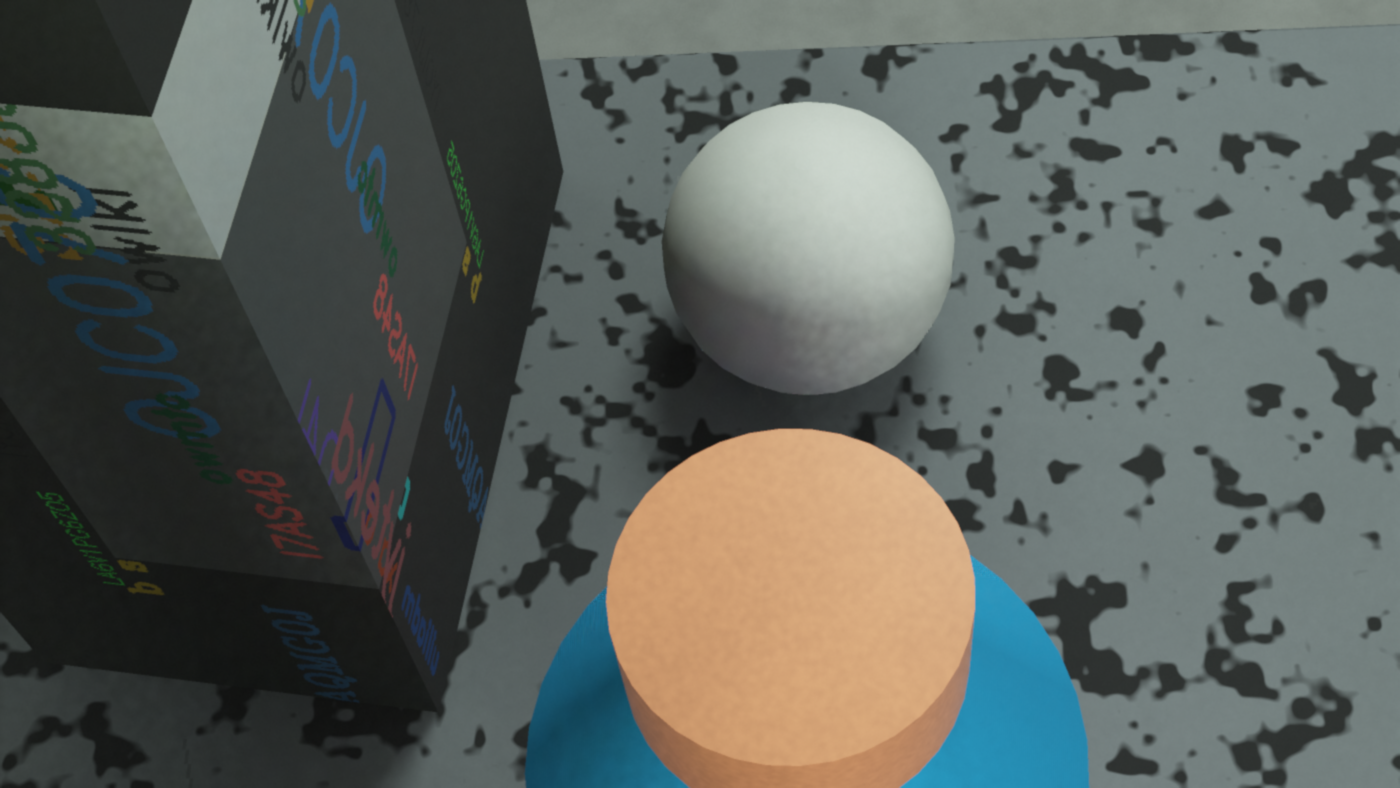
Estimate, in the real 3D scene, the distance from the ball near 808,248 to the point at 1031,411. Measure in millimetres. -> 51
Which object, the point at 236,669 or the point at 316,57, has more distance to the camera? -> point at 236,669
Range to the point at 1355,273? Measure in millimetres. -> 335
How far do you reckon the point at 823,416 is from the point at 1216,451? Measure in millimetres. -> 59
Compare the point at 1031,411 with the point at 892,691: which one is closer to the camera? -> point at 892,691
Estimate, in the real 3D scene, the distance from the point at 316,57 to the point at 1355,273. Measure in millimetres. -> 178
